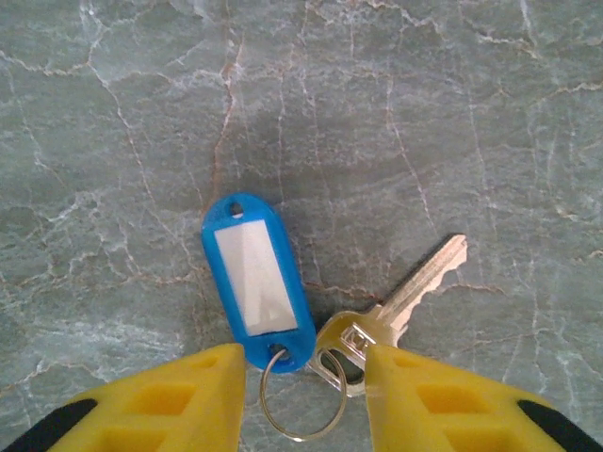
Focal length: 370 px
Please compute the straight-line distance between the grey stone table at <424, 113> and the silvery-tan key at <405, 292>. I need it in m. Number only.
0.046
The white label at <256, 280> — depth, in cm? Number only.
9.2
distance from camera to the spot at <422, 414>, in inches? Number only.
2.4
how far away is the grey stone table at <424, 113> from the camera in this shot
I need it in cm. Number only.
9.0
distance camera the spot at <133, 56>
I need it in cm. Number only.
8.5
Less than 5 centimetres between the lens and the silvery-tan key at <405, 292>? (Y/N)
N.
